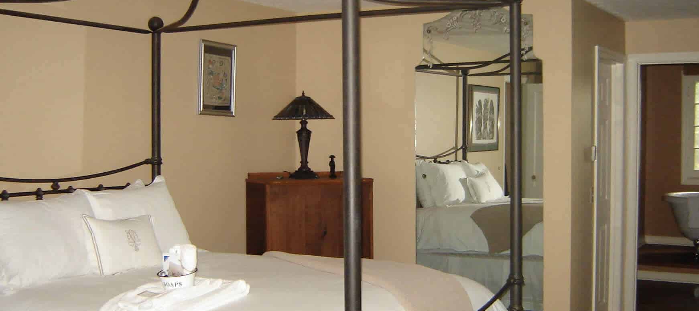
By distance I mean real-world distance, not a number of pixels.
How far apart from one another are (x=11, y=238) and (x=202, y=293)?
812mm

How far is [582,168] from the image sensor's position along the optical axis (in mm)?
4609

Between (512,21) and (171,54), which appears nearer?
(512,21)

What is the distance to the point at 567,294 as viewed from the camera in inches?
174

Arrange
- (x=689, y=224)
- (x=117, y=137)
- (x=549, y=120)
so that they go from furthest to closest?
(x=689, y=224) > (x=549, y=120) > (x=117, y=137)

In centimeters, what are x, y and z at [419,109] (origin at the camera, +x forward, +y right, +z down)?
(479, 47, -31)

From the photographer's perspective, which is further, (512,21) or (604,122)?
(604,122)

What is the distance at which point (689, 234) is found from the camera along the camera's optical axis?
22.5 feet

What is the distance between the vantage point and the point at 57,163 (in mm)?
3407

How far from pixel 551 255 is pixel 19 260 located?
3.07 m

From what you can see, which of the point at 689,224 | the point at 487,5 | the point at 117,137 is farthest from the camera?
the point at 689,224

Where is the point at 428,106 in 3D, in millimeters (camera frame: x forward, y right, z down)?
(4760, 529, -333)

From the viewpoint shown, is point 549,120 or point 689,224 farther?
point 689,224

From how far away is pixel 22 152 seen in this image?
10.6ft

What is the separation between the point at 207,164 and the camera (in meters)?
4.31

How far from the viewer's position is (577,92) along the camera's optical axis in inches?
176

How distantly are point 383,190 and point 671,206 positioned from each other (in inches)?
142

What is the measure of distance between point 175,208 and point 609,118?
10.7ft

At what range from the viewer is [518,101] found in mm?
2782

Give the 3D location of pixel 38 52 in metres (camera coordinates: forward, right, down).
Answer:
(3.32, -1.45, -0.48)

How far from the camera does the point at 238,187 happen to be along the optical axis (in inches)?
181

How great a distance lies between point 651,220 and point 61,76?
21.9 feet

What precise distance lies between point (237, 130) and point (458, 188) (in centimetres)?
148
